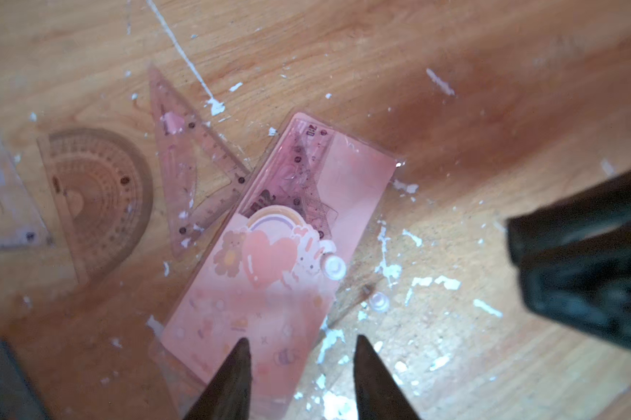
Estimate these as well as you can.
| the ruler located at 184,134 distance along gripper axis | 10.9 cm |
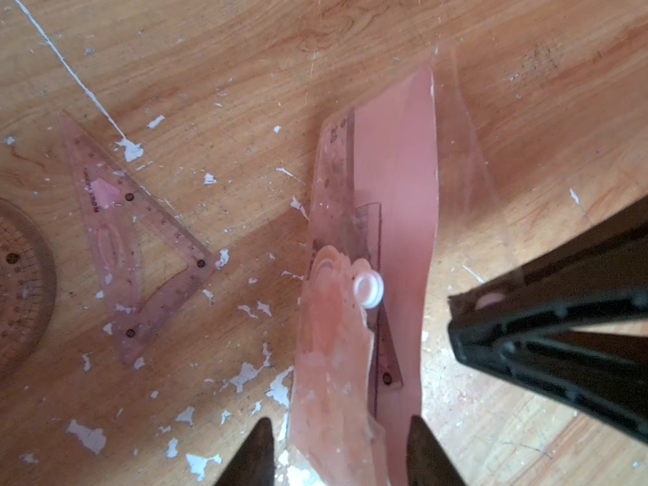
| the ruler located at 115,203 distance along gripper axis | 9.6 cm |
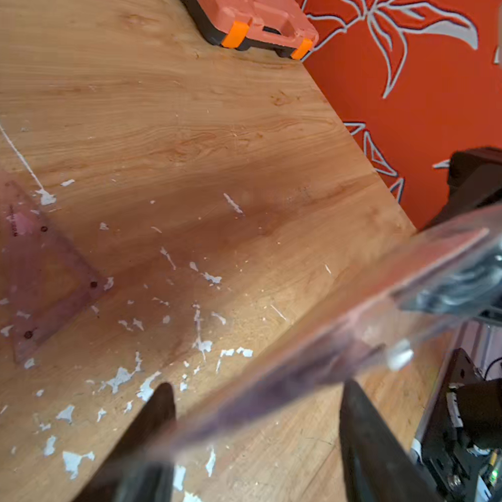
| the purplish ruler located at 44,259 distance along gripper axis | 12.8 cm |
